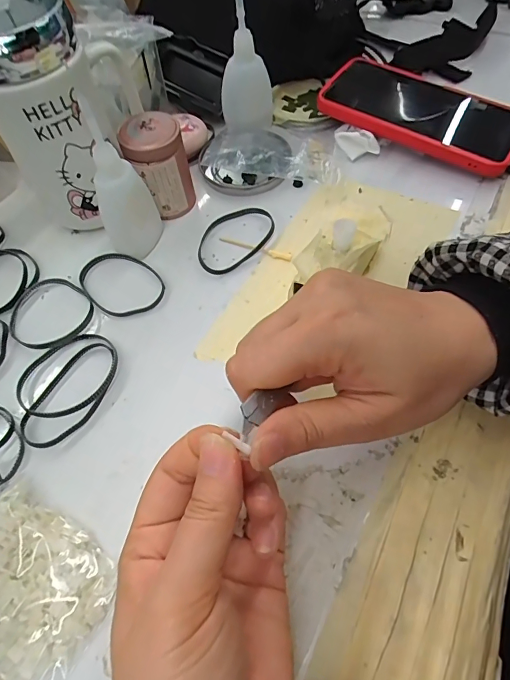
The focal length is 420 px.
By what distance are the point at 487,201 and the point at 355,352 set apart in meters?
0.244

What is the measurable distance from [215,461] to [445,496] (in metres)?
0.137

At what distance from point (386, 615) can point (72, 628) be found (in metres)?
0.146

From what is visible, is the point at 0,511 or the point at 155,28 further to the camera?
the point at 155,28

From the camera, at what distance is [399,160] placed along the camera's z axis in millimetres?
359

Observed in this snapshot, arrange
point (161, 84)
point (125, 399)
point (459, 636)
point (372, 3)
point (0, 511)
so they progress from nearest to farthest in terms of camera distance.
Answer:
point (459, 636)
point (0, 511)
point (125, 399)
point (161, 84)
point (372, 3)

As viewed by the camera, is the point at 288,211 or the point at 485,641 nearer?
the point at 485,641

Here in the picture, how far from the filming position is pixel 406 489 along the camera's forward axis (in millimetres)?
223

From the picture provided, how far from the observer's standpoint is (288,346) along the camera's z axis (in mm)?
165

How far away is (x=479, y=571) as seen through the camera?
0.651ft

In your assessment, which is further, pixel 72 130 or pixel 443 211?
pixel 443 211

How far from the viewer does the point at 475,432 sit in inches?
9.25

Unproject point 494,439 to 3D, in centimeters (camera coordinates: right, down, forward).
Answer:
(13.4, 5.5, 23.2)

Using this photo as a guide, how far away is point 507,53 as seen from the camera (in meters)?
0.439

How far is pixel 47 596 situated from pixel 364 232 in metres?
0.269

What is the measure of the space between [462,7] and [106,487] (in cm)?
65.2

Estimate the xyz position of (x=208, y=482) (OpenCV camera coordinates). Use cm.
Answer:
(-1.7, 5.2, 15.2)

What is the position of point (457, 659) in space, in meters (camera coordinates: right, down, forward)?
(0.087, 0.138, 0.179)

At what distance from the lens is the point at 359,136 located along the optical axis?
0.354 metres

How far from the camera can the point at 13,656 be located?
0.193 m

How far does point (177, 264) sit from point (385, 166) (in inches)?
7.75

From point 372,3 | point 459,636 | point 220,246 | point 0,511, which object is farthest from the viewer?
point 372,3

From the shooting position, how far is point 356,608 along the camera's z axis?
193mm
